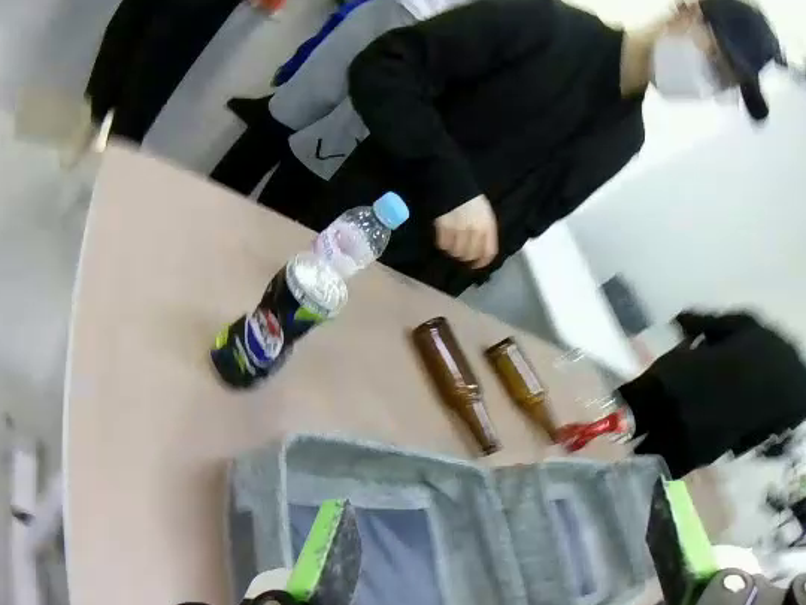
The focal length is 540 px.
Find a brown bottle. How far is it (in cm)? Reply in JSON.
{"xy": [433, 338], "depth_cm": 69.8}
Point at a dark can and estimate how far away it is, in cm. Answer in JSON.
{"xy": [305, 293], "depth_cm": 39.3}
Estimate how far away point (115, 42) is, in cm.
109.2
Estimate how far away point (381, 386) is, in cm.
63.2
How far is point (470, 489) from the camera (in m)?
0.566
